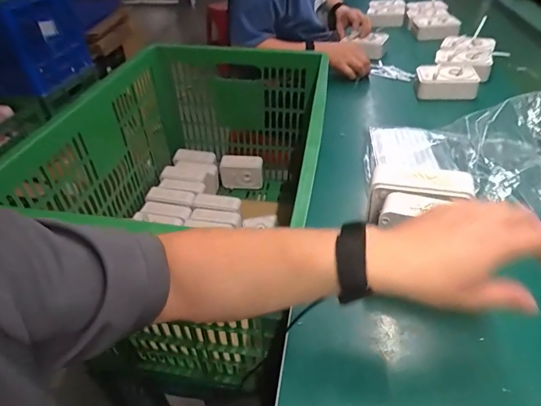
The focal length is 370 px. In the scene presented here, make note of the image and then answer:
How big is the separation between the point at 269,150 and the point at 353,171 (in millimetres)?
288

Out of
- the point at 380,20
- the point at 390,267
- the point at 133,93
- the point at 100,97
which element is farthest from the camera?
the point at 380,20

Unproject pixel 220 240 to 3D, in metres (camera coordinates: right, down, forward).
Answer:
(-0.049, 0.037, 0.357)

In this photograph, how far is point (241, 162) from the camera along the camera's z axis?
109.4cm

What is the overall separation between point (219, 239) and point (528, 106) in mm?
546

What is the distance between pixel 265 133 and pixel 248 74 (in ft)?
0.554

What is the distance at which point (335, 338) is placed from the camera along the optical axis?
1.423ft

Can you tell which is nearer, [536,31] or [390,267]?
[390,267]

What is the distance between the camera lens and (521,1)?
5.137ft

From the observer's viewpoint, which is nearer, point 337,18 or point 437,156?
point 437,156

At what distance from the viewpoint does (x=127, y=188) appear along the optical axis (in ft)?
2.981

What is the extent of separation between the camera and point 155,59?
94.2cm

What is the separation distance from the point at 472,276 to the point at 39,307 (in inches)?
12.57

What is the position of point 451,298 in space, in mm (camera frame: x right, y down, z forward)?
(141, 75, 287)

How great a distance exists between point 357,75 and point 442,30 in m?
0.382

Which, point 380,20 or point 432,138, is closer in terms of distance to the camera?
point 432,138

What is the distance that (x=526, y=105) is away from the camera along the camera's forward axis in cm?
58.5

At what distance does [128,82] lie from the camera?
2.972ft

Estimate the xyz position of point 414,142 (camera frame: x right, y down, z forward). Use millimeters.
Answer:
(264, -110, 672)

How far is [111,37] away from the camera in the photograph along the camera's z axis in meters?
1.984

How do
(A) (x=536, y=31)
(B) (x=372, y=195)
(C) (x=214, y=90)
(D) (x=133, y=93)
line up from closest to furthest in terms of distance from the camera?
(B) (x=372, y=195) → (D) (x=133, y=93) → (C) (x=214, y=90) → (A) (x=536, y=31)

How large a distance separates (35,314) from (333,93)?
844 millimetres

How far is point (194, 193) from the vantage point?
38.13 inches
